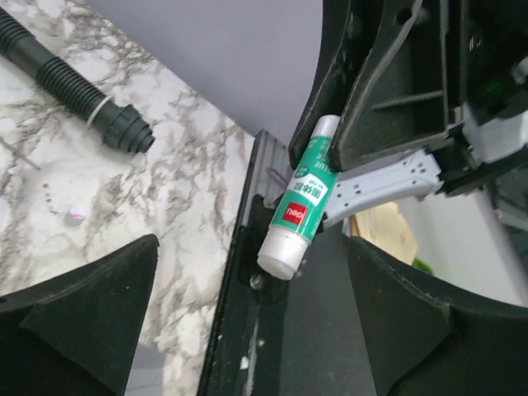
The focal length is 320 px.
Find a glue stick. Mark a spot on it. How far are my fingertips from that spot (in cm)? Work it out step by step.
Where the fingertips would meet: pixel (252, 243), depth ≈ 14.9 cm
Glue stick: pixel (294, 226), depth ≈ 13.2 cm
Ahead = object depth − fingertip depth = 13.2 − 14.9 = -1.7 cm
Right of the fingertips ≈ 1.8 cm
Down from the fingertips ≈ -0.9 cm
Total distance = √(ahead² + right² + down²) = √((-1.7)² + 1.8² + (-0.9)²) = 2.6 cm
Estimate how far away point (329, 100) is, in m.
0.170
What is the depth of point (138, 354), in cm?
37.5
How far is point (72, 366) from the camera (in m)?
0.082
